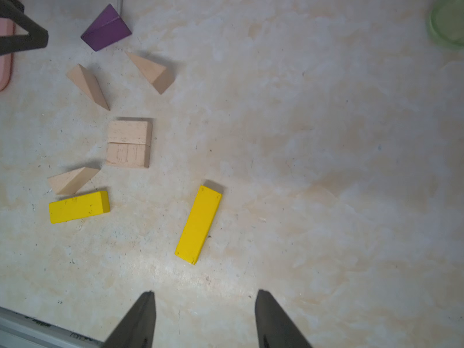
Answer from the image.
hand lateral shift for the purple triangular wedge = 14 centimetres to the left
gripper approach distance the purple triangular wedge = 26 centimetres
